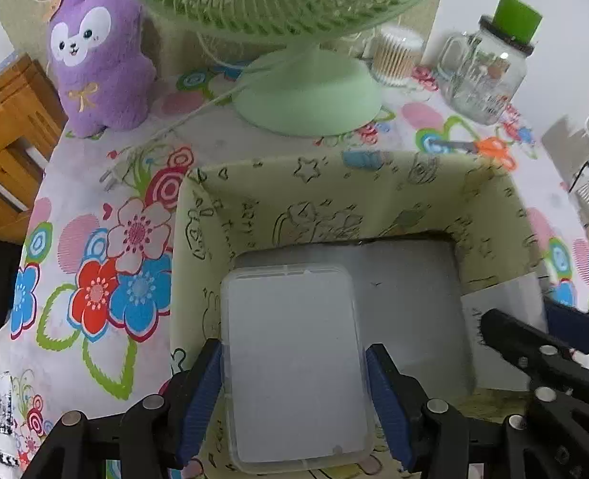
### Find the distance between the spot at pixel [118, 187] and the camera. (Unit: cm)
26.1

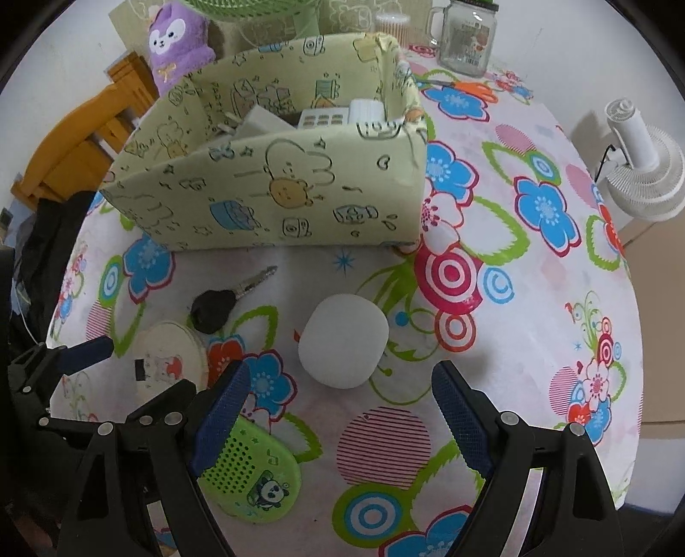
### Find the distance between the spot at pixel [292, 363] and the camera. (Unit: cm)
16.1

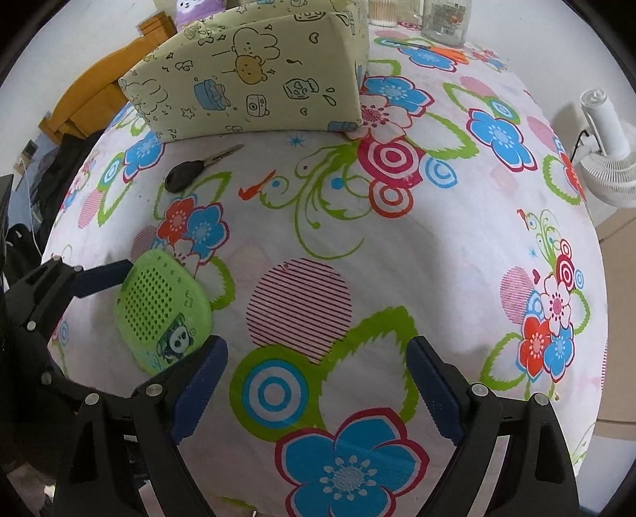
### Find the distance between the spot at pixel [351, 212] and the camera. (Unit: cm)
14.7

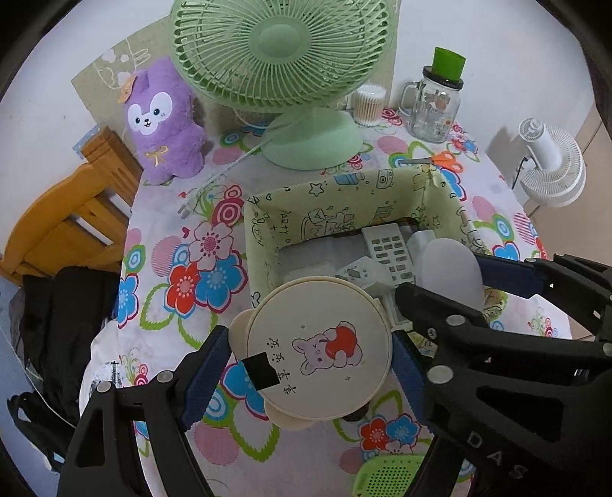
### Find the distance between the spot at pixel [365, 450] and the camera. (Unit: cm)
18.8

